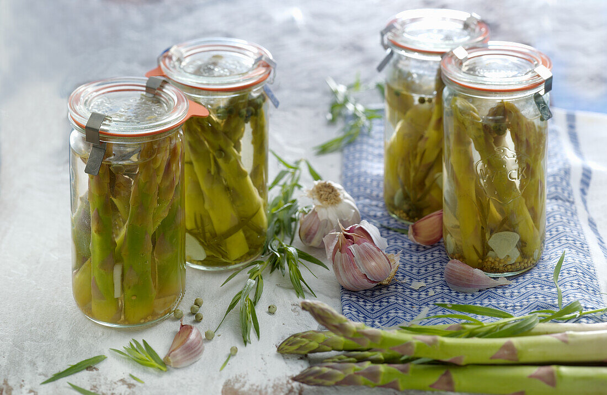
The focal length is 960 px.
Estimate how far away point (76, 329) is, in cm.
56.8
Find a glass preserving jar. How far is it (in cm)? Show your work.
Pixel: (128, 199)
Edges: (128, 77), (128, 324)
Apparent size = 324 - 77 = 247 px
True size: about 14.0 cm
Distance from the camera = focal length * true size / apparent size = 960 * 14.0 / 247 = 54.4 cm
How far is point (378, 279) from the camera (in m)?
0.591
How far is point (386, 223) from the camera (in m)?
0.679
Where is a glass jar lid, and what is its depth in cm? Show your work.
Pixel: (128, 106)
Edges: (67, 103), (187, 110)
Apparent size = sqrt((187 - 67)^2 + (110 - 103)^2) = 120 px
True size: about 6.8 cm
Distance from the camera = focal length * true size / apparent size = 960 * 6.8 / 120 = 54.4 cm
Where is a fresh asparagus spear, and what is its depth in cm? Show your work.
Pixel: (316, 342)
Edges: (278, 346), (357, 342)
Apparent size = sqrt((357 - 278)^2 + (346 - 342)^2) = 79 px
True size: about 4.4 cm
Distance from the camera = focal length * true size / apparent size = 960 * 4.4 / 79 = 53.5 cm
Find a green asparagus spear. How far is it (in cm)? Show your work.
Pixel: (141, 238)
Edges: (134, 323), (149, 143)
Apparent size = sqrt((149 - 134)^2 + (323 - 143)^2) = 181 px
True size: about 10.2 cm
Distance from the camera = focal length * true size / apparent size = 960 * 10.2 / 181 = 54.1 cm
